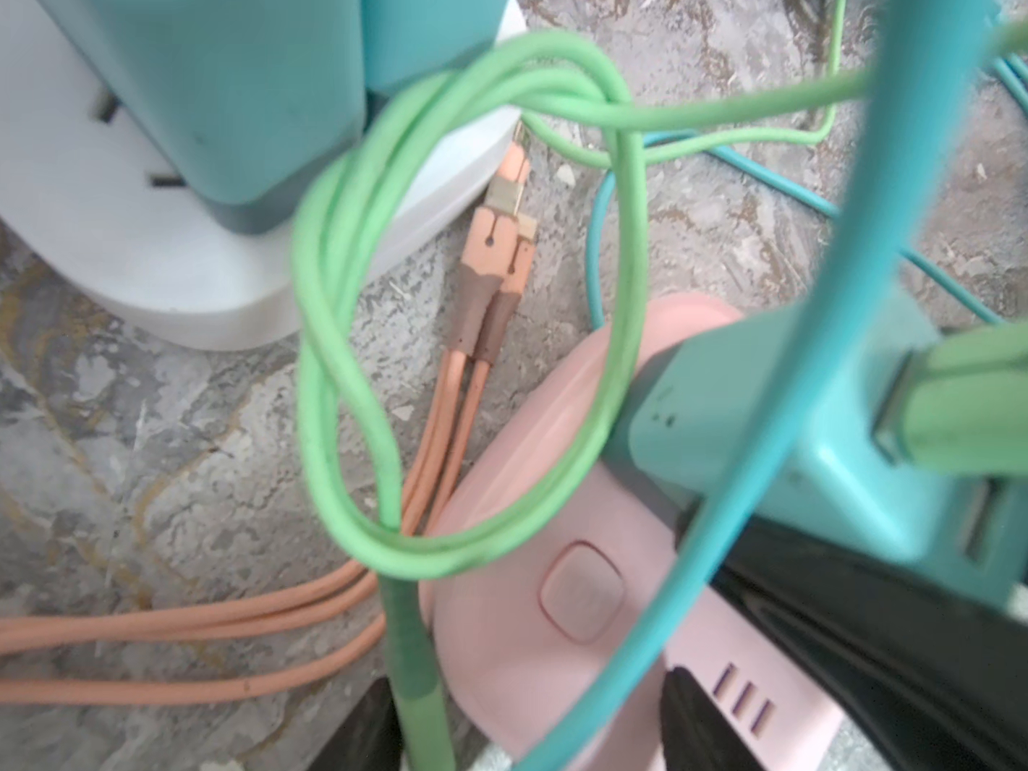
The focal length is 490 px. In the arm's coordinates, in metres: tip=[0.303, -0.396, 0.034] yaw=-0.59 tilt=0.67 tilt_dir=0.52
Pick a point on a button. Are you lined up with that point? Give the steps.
Button: pixel (583, 584)
Spot straight below the gripper: (526, 700)
Offset right in the picture: about 0.010 m
Offset up in the picture: about 0.021 m
Picture right, in the arm's axes = (cos(yaw), sin(yaw)) = (cos(-0.59), sin(-0.59)) = (0.831, -0.556)
Picture up, in the arm's axes = (-sin(yaw), cos(yaw)) = (0.556, 0.831)
Move = offset right * picture right + offset up * picture up = 0.010 * (0.831, -0.556) + 0.021 * (0.556, 0.831) = (0.020, 0.012) m
New position = tip + move = (0.303, -0.396) + (0.020, 0.012) = (0.323, -0.384) m
Length of the move = sqrt(0.020^2 + 0.012^2) = 0.023 m
Lined up (within 0.02 m)? 0.023 >= 0.02, so no
